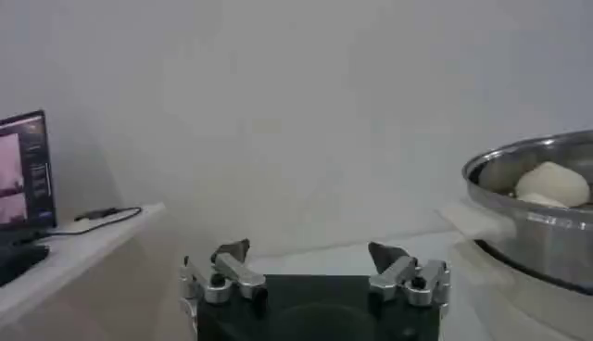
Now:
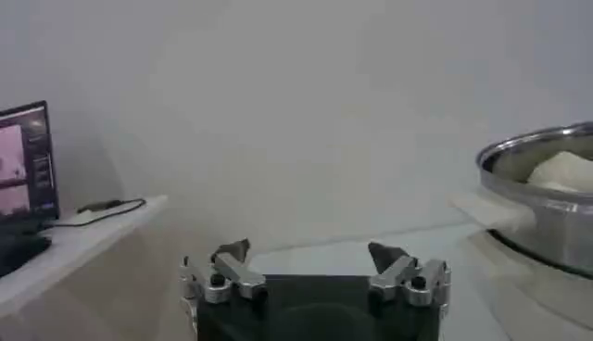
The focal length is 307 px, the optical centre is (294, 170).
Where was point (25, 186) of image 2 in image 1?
[22, 195]
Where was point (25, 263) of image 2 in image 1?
[24, 273]
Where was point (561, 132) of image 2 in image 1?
[544, 142]
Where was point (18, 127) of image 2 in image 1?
[16, 136]
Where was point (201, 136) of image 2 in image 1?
[198, 144]
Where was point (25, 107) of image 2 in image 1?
[23, 115]
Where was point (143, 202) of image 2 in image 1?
[140, 210]
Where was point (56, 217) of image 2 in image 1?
[54, 225]
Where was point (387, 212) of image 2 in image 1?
[381, 219]
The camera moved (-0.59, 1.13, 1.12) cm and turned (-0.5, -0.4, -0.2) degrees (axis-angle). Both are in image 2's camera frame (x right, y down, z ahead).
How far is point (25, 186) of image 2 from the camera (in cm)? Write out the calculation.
Match in image 1: (22, 195)
Lens distortion: small
Corrected for the turn = (22, 195) rotated by (0.5, 0.4, 0.2) degrees = (26, 191)
Disparity in y = 191 − 186 = 5 px, too small to triangulate
Depth ≈ 65.1 cm
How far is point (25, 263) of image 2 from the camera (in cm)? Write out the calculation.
Match in image 1: (24, 273)
Lens distortion: small
Corrected for the turn = (24, 273) rotated by (0.5, 0.4, 0.2) degrees = (28, 268)
Disparity in y = 268 − 263 = 5 px, too small to triangulate
Depth ≈ 42.9 cm
